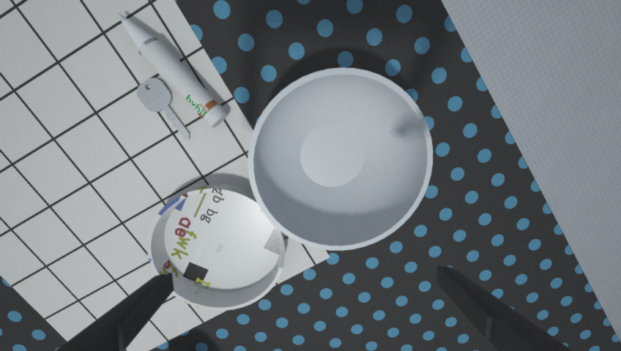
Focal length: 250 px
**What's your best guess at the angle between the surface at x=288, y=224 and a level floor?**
85°

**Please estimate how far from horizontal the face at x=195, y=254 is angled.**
0°

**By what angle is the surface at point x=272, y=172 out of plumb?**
39°

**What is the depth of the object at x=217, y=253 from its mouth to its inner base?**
1.7 centimetres

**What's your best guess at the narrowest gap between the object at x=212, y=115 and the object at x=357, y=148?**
3.3 centimetres

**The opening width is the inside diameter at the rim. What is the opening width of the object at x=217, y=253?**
10.1 centimetres

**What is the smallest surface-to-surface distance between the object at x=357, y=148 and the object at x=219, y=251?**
1.2 centimetres

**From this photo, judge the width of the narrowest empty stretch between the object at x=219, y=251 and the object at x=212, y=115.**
4.4 centimetres

